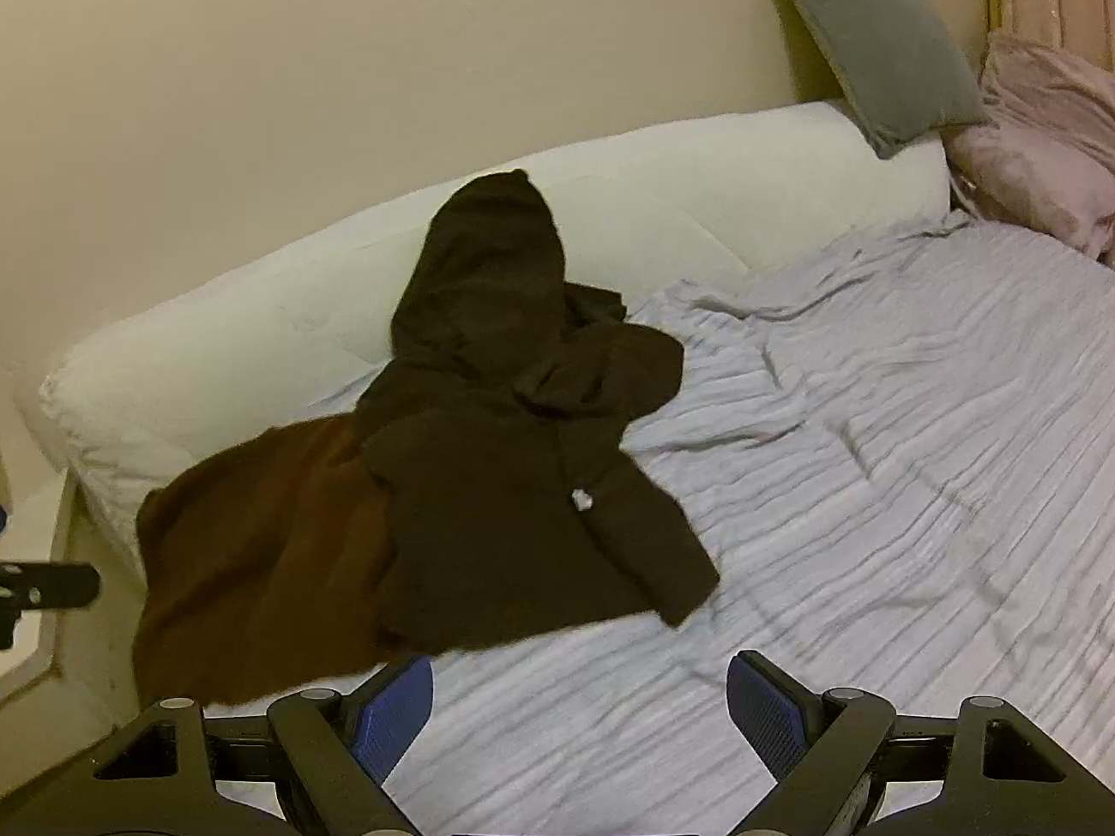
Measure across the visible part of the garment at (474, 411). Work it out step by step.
Physical size: about 27.7 cm
Opposite edges: (358, 426), (678, 387)
Size in the image = sqrt((678 - 358)^2 + (426 - 387)^2) = 322 px
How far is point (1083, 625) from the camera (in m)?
0.373
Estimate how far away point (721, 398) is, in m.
0.566
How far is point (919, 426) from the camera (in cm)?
53.9
